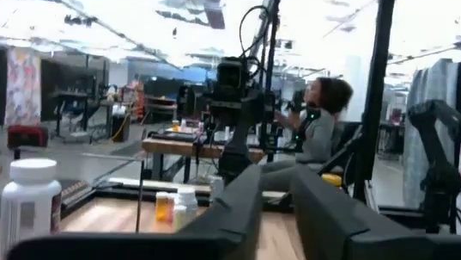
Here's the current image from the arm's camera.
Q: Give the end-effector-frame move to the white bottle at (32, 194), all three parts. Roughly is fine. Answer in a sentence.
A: Move the gripper 31 centimetres to the left, 15 centimetres down and 22 centimetres forward.
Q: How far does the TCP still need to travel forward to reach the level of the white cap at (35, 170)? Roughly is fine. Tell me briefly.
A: About 23 centimetres.
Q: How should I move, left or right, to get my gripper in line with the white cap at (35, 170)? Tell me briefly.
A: Left.
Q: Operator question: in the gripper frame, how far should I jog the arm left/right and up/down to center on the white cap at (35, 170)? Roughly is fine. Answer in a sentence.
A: To center the white cap at (35, 170) on the tool axis, the gripper moves 31 centimetres to the left and 12 centimetres down.
